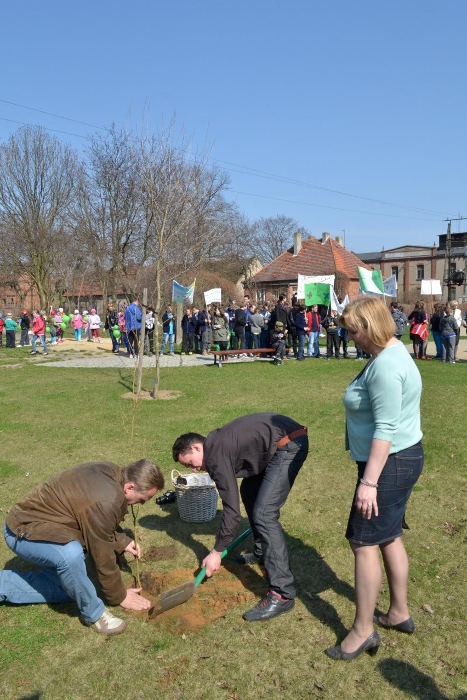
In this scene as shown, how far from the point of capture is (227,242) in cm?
4103

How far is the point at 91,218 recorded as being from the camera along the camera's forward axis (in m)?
35.4

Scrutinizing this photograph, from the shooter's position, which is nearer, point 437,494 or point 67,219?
point 437,494

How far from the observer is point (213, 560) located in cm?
343

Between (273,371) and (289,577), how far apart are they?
10.8 metres

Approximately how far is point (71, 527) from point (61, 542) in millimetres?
105

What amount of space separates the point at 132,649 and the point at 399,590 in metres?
1.67

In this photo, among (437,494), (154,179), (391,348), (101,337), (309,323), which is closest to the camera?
(391,348)

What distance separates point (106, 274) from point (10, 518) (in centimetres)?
3567

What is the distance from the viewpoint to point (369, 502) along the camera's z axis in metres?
2.85

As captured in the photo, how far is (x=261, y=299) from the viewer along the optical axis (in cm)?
4506

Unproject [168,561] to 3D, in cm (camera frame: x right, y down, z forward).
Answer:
(-53, 174, 441)

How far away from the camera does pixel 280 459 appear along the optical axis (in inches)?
143

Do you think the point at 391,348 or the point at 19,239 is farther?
the point at 19,239

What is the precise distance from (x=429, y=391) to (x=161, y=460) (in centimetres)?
683

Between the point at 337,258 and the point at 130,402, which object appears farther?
the point at 337,258

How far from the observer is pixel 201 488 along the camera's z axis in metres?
4.97

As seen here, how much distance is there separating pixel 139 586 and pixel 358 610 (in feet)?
5.58

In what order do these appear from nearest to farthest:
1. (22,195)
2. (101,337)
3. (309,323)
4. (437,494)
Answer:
(437,494) < (309,323) < (101,337) < (22,195)

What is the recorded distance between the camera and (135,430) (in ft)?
27.1

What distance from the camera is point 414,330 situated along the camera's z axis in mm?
16250

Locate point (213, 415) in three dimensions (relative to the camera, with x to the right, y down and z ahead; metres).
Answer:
(-0.34, 1.13, 9.23)

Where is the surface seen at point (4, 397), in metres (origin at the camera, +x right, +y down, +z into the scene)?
(-4.90, 1.02, 11.50)
